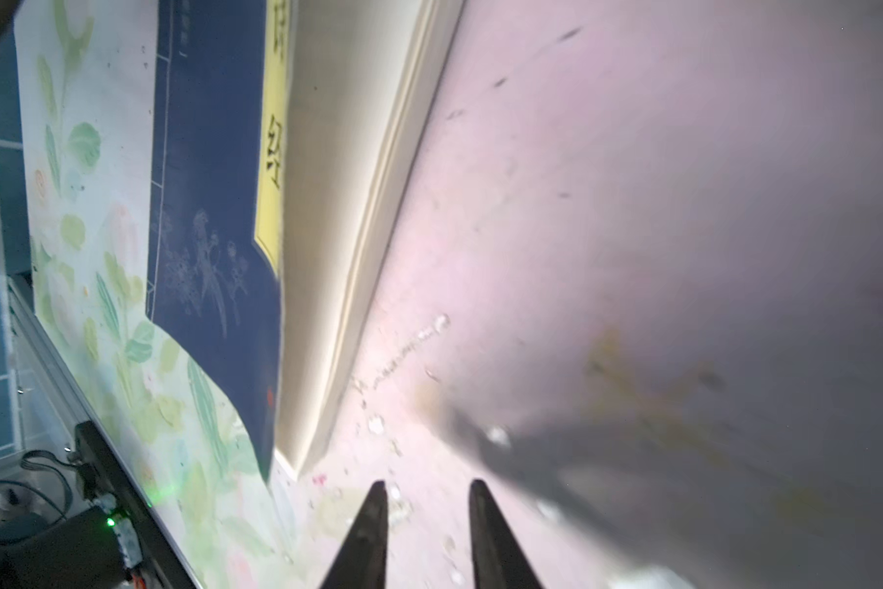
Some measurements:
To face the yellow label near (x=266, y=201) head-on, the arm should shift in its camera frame up.
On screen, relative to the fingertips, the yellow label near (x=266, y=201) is higher.
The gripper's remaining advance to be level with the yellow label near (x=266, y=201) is 5cm.
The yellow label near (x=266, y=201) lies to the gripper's left.
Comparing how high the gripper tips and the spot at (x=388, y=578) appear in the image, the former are higher.
